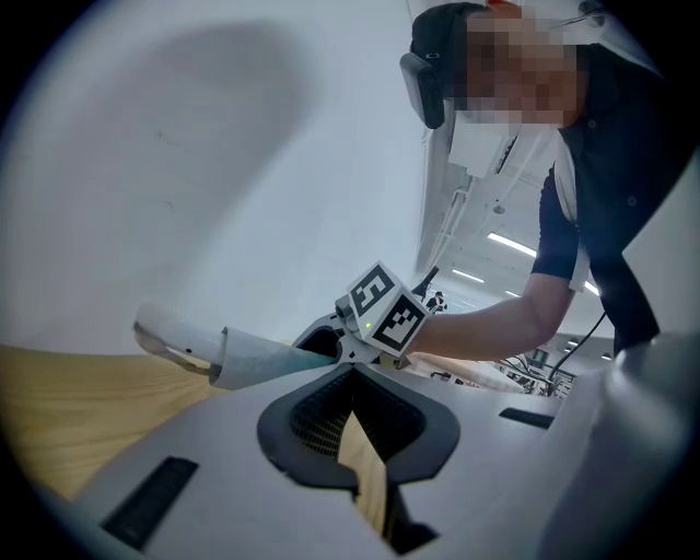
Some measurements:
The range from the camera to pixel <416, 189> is 49.6 inches.
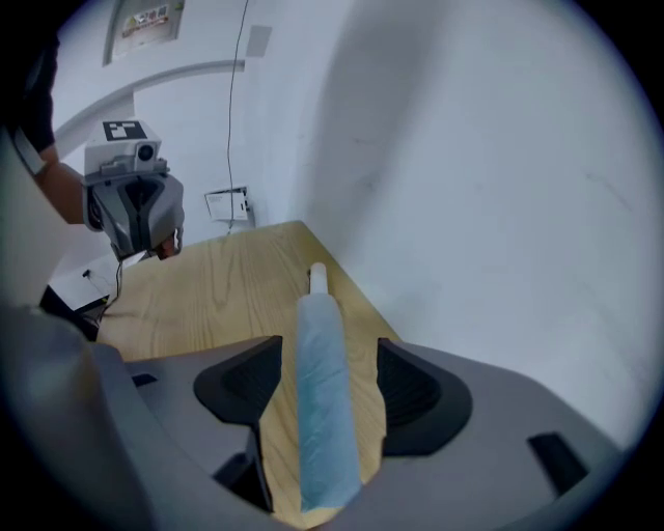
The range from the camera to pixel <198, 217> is 33.2 inches.
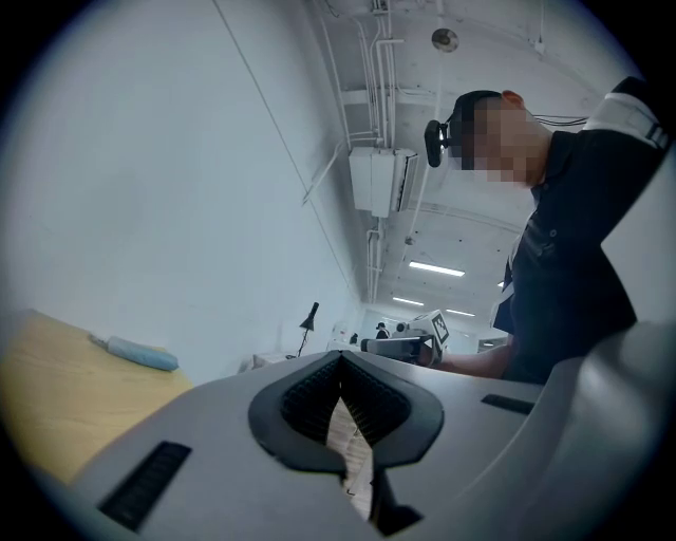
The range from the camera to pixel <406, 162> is 58.8 inches.
